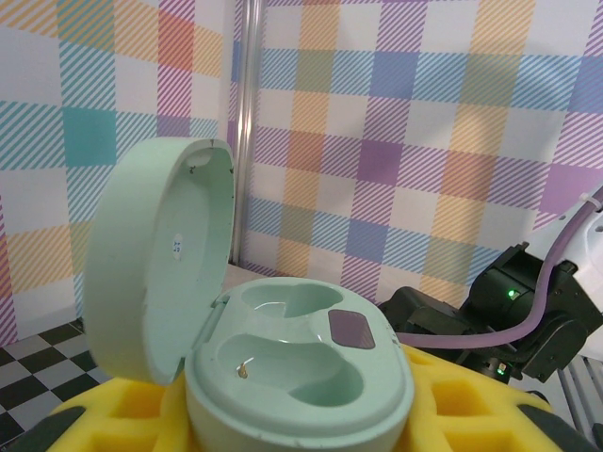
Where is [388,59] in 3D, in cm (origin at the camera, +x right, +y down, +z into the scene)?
(18.7, -33.9, 74.3)

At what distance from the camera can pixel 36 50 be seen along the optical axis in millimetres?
484

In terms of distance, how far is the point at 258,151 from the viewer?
0.92 meters

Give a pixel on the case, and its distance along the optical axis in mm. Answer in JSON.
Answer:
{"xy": [301, 378], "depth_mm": 79}

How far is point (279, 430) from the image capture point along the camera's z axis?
0.06 m

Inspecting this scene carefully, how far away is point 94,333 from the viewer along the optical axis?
0.06 meters

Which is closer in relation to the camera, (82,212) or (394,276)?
(82,212)

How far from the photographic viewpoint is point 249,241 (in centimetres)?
98.3

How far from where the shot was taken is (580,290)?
0.27m

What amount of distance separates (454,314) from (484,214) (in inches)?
19.55

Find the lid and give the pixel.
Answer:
[161, 273]

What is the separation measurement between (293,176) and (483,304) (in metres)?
0.63

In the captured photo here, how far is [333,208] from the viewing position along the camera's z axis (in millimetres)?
859

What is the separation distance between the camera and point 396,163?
77.6cm

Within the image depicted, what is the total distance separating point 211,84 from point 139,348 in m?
0.82

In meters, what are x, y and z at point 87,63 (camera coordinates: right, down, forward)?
(-0.312, -0.245, 0.547)

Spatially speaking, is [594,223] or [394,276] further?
[394,276]

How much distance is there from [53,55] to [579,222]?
2.103 feet
